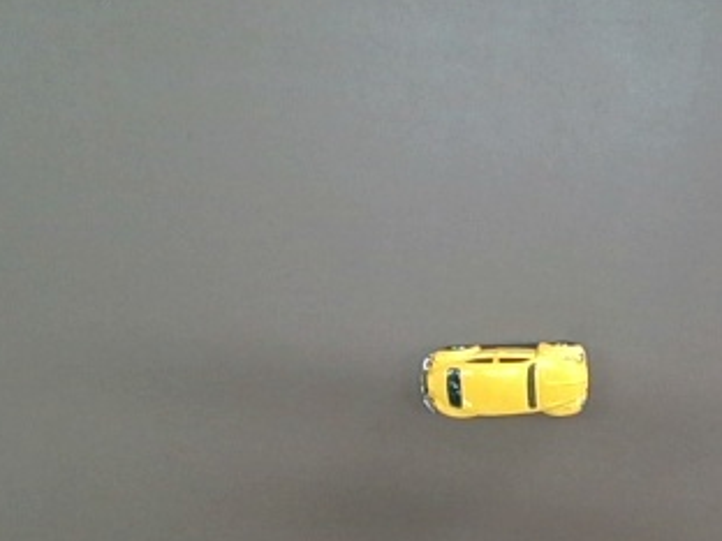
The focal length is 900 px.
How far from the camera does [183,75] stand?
0.61m

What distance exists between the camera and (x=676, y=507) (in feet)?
1.91

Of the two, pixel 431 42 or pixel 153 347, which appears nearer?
pixel 431 42

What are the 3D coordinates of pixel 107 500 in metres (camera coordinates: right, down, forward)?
(-0.174, 0.161, 0.646)

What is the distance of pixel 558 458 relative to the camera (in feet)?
1.94

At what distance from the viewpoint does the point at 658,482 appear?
0.58 meters

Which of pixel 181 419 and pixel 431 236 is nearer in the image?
pixel 431 236

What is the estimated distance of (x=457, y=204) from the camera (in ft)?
1.93

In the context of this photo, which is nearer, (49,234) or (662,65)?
(662,65)

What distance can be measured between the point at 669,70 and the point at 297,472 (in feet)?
1.19

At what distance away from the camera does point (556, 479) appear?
594 mm

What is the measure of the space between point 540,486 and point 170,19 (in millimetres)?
388

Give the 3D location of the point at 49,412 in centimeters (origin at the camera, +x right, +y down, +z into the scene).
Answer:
(-21.0, 9.9, 64.6)

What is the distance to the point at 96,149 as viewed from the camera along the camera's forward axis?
623 mm

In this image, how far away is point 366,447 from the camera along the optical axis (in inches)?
24.17

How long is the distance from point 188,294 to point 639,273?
0.30 metres

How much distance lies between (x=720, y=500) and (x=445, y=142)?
1.003 ft

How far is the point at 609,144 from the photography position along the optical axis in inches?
22.36

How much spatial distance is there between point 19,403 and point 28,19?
0.826 ft

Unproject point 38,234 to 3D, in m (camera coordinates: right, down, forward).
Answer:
(-0.209, -0.022, 0.635)

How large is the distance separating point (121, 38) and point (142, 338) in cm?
19.3
